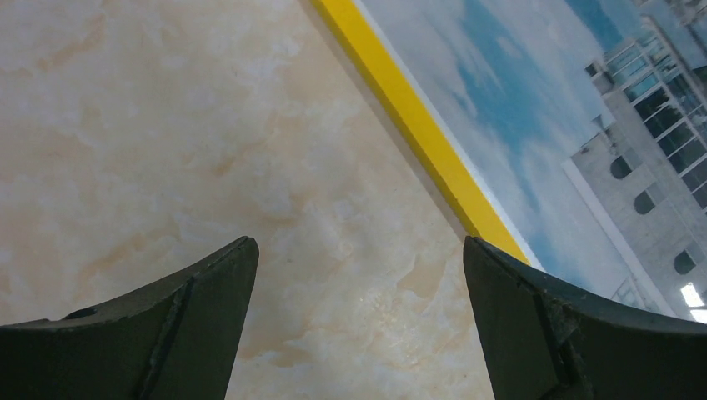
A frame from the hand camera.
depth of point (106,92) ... 25 cm
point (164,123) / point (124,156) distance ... 4 cm
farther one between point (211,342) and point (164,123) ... Point (164,123)
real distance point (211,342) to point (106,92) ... 23 cm
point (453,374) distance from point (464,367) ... 1 cm
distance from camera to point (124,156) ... 25 cm
